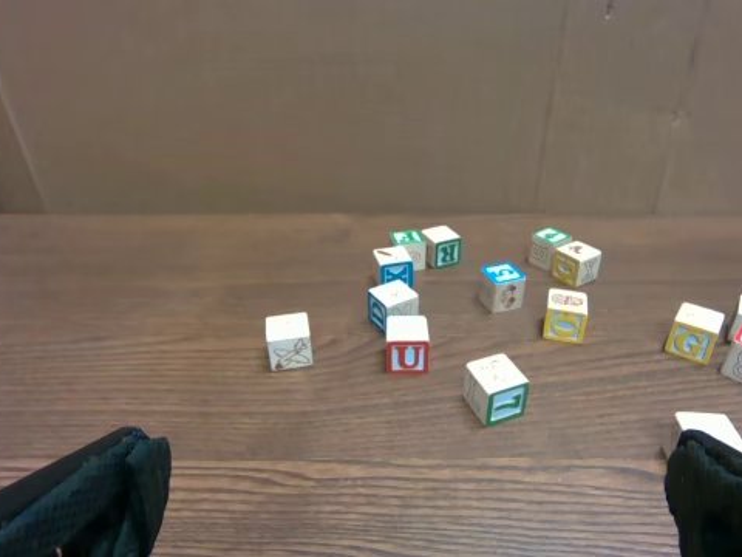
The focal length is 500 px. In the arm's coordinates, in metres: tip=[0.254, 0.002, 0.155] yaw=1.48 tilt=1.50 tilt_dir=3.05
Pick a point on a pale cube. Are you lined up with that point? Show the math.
Pale cube: pixel (495, 384)
Spot straight below the gripper: below the image
Offset right in the image ≈ 0.062 m
Offset up in the image ≈ 0.173 m
Image right, in the arm's axes = (cos(yaw), sin(yaw)) = (cos(1.48), sin(1.48)) = (0.091, 0.996)
Image up, in the arm's axes = (-sin(yaw), cos(yaw)) = (-0.996, 0.091)
Move = offset right * image right + offset up * image up = 0.062 * (0.091, 0.996) + 0.173 * (-0.996, 0.091) = (-0.167, 0.077) m
New position = tip + move = (0.254, 0.002) + (-0.167, 0.077) = (0.087, 0.079) m
Distance to move = sqrt((-0.167)^2 + 0.077^2) = 0.184 m
Lined up (within 0.02 m)? 0.184 >= 0.02, so no
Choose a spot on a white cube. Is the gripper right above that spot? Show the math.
White cube: pixel (289, 334)
Spot straight below the gripper: below the image
Offset right in the image ≈ -0.077 m
Offset up in the image ≈ 0.224 m
Image right, in the arm's axes = (cos(yaw), sin(yaw)) = (cos(1.48), sin(1.48)) = (0.091, 0.996)
Image up, in the arm's axes = (-sin(yaw), cos(yaw)) = (-0.996, 0.091)
Move = offset right * image right + offset up * image up = -0.077 * (0.091, 0.996) + 0.224 * (-0.996, 0.091) = (-0.230, -0.056) m
New position = tip + move = (0.254, 0.002) + (-0.230, -0.056) = (0.024, -0.054) m
Distance to move = sqrt((-0.230)^2 + (-0.056)^2) = 0.237 m
Lined up (within 0.02 m)? 0.237 >= 0.02, so no
